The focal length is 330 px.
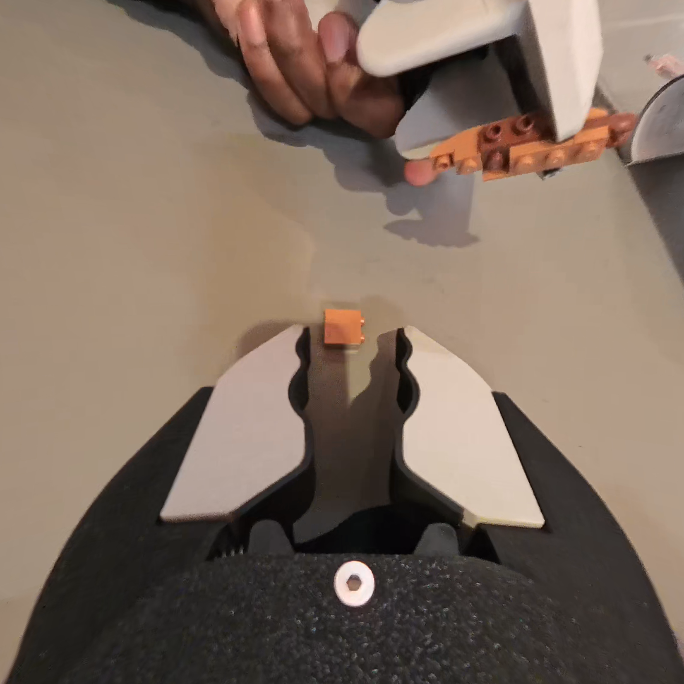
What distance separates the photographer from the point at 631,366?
160 mm

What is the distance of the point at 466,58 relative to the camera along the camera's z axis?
0.435 feet

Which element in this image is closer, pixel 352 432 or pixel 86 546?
pixel 86 546

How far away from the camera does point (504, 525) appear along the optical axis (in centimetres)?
6.0

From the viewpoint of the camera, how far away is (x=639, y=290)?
0.172 meters

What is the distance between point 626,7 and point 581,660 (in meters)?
0.365

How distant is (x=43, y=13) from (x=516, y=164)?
0.911 ft

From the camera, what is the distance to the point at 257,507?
0.064m

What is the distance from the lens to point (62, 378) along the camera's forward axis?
14.7cm

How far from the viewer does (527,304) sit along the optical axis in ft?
0.547

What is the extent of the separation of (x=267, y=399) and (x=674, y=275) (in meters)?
0.224

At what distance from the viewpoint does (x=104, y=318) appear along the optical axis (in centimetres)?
15.5

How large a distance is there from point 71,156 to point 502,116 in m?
0.204

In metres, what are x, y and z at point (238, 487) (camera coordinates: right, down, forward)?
(-0.020, 0.029, 0.067)

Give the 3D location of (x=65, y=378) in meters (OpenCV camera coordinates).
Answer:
(-0.117, 0.016, 0.147)

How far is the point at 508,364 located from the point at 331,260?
101mm

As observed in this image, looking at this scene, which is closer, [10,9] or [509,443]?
[509,443]

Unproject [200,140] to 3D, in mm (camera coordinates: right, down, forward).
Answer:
(-75, -107, 184)

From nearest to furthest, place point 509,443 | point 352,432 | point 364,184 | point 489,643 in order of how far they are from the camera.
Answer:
point 489,643
point 509,443
point 352,432
point 364,184

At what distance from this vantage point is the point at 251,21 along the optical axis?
0.452 feet

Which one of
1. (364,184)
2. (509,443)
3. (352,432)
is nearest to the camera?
(509,443)

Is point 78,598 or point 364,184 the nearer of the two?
point 78,598

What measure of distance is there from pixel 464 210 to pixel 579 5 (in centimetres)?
10.0
